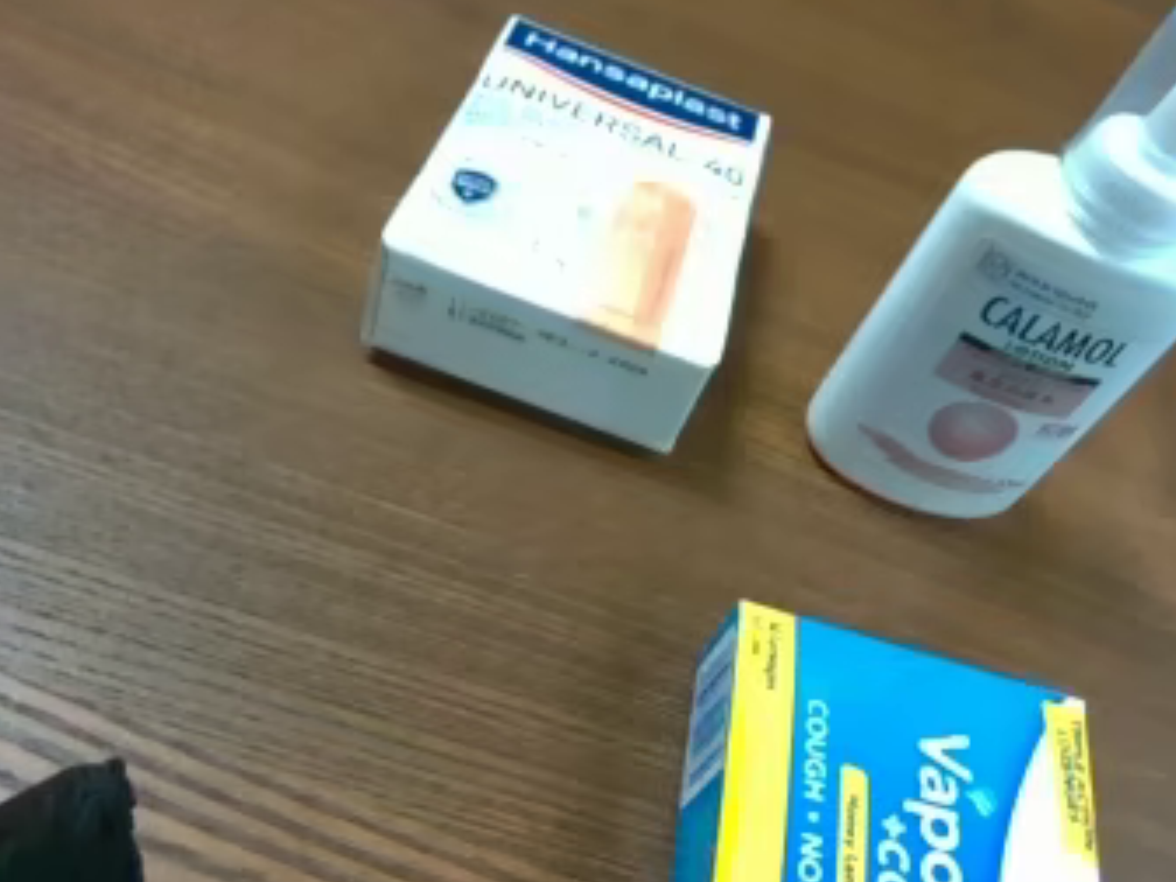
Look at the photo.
I'd like to know which is nearer the camera: the white Hansaplast box located at (561, 246) or the blue-yellow Vapo box located at (887, 862).
The blue-yellow Vapo box
Can you tell whether the white Hansaplast box located at (561, 246) is broader than 6 centimetres? Reply YES or NO.
YES
Looking at this photo, what's the depth of the Calamol bottle, in centimeters? Don't use digits.
Twenty-four centimetres
